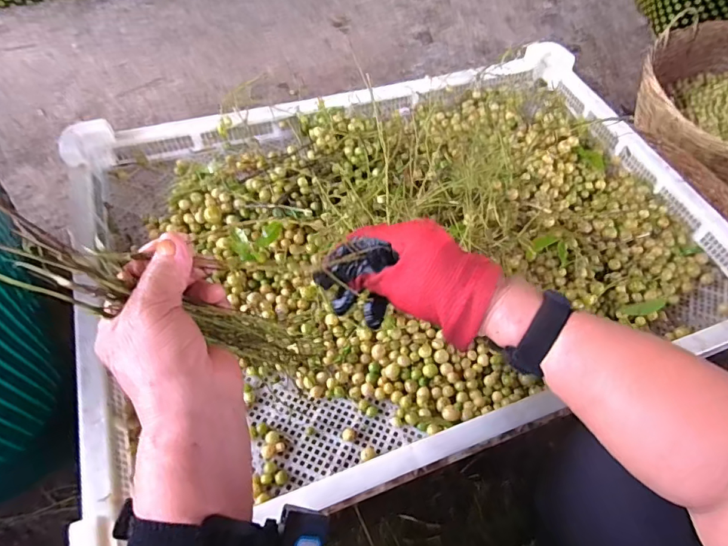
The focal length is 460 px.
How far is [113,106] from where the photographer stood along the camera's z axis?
137.4 centimetres

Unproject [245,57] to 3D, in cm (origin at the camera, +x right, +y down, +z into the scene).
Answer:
(-35.0, -64.6, 150.1)

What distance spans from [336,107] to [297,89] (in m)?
0.71

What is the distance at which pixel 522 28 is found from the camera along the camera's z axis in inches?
64.85

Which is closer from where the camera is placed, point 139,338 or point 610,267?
point 139,338

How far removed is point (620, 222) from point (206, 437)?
59.3 centimetres

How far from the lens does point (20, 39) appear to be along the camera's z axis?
1.55 metres

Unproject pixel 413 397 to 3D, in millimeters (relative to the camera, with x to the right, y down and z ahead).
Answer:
(55, 137, 491)

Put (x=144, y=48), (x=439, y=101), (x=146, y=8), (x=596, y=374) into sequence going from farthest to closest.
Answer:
(x=146, y=8)
(x=144, y=48)
(x=439, y=101)
(x=596, y=374)

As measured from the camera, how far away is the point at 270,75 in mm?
1445

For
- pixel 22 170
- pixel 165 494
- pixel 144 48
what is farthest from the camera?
pixel 144 48

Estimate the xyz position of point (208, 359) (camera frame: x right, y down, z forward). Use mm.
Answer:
(-92, 54, 283)

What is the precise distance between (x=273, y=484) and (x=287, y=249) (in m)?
0.29

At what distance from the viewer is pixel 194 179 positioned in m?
0.68

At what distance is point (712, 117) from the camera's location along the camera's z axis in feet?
4.51

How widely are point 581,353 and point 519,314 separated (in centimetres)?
5.0

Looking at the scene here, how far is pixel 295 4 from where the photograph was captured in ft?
5.52

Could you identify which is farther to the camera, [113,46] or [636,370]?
[113,46]

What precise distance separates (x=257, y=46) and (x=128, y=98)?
1.372 feet

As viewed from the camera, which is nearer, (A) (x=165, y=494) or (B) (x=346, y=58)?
(A) (x=165, y=494)

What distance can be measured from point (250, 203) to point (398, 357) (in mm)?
292

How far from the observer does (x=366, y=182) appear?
0.64 metres

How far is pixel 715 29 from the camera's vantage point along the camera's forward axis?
1466 mm
